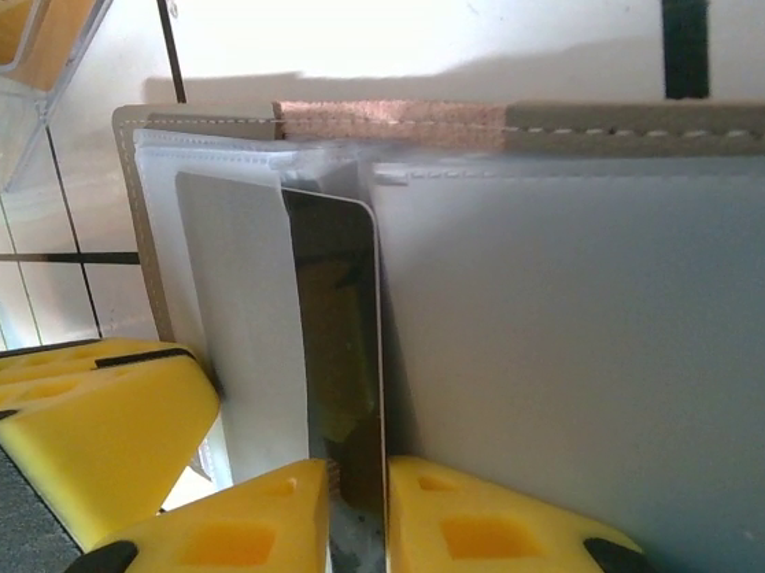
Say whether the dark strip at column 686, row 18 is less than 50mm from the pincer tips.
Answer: no
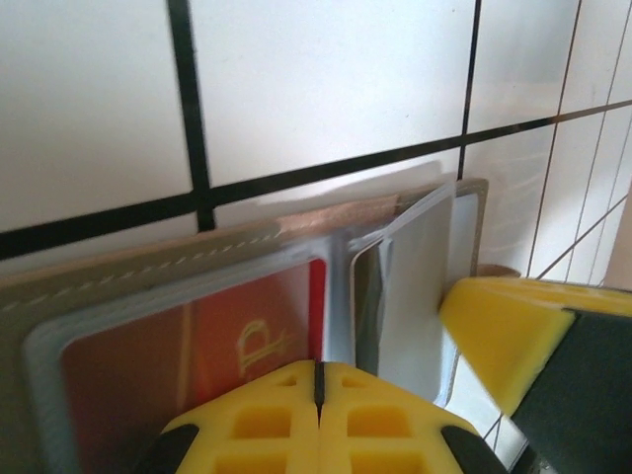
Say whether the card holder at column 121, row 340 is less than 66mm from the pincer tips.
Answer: yes
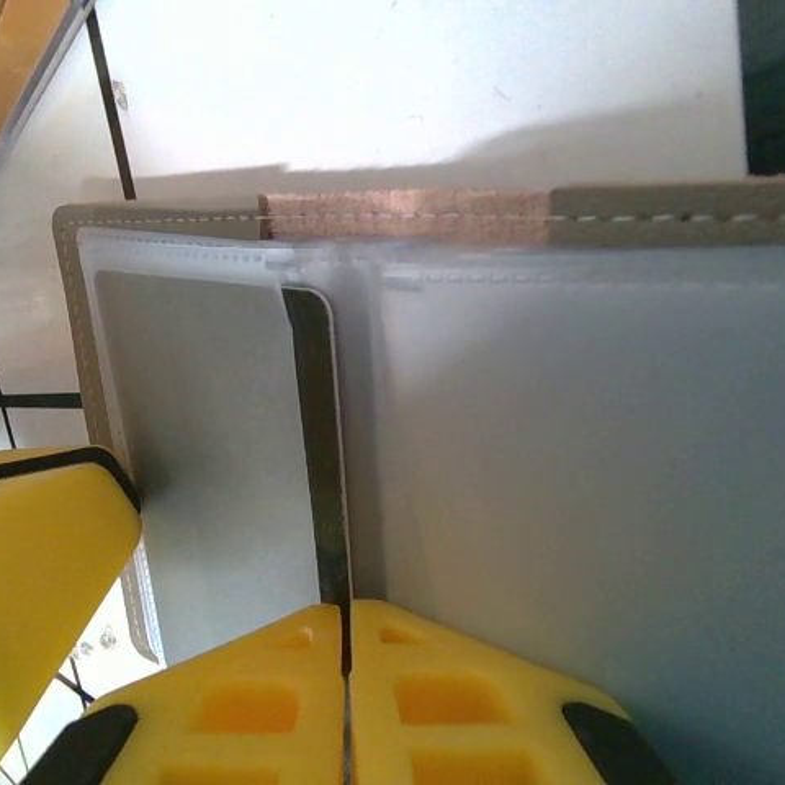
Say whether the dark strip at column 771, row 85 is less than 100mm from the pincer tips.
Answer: yes
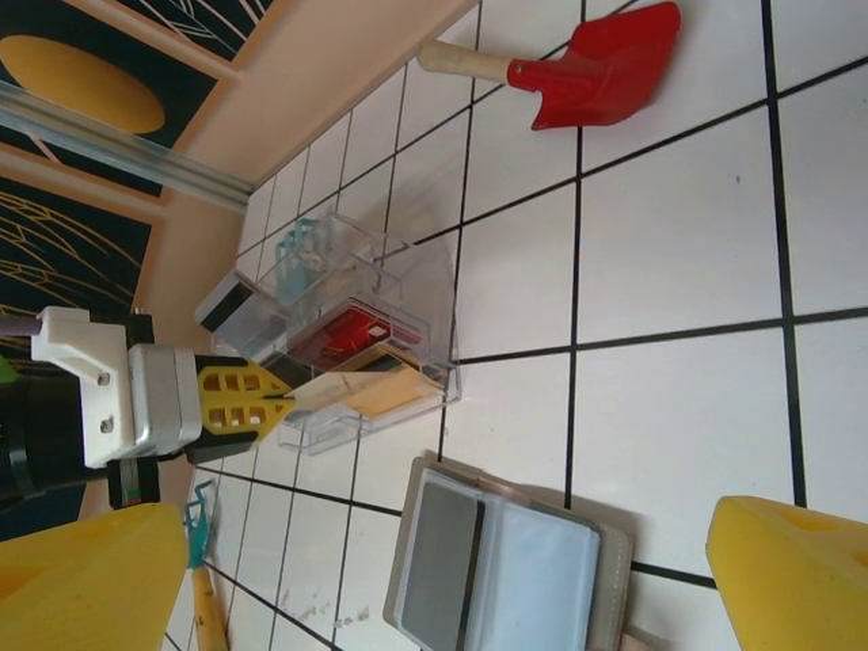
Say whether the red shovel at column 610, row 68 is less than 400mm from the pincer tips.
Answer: yes
